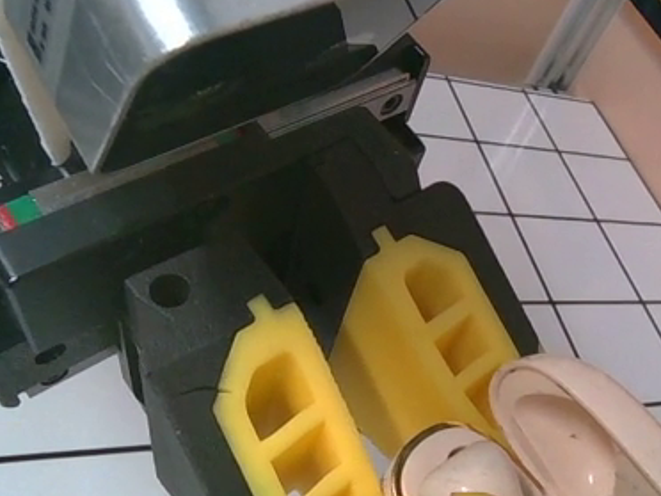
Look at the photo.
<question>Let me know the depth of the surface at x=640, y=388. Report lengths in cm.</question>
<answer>52.6 cm</answer>
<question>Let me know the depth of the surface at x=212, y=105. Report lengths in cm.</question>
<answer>8.4 cm</answer>
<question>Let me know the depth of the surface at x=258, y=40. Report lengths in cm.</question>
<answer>6.7 cm</answer>
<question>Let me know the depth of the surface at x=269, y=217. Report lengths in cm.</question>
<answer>13.2 cm</answer>
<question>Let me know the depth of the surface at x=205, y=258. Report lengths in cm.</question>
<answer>11.5 cm</answer>
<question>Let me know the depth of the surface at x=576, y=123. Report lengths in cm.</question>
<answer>77.3 cm</answer>
